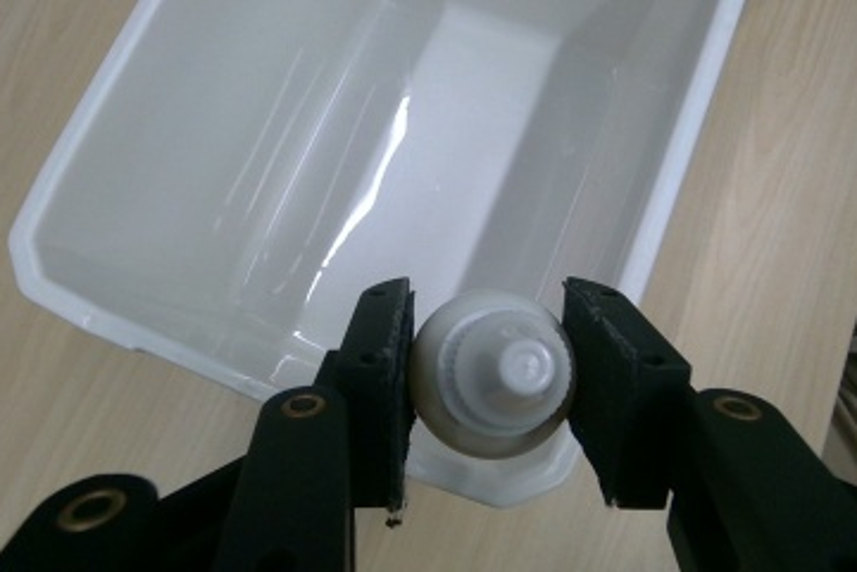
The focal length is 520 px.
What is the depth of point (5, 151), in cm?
30.4
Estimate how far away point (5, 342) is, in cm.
28.3
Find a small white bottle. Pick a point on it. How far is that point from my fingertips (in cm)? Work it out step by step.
Where the fingertips would meet: at (487, 320), depth ≈ 11.4 cm
Small white bottle: at (489, 375), depth ≈ 8.1 cm
Forward = object depth − fingertip depth = 8.1 − 11.4 = -3.3 cm
Right of the fingertips ≈ -0.2 cm
Down from the fingertips ≈ 0.6 cm
Total distance = √(forward² + right² + down²) = √((-3.3)² + (-0.2)² + 0.6²) = 3.4 cm
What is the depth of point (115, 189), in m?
0.184
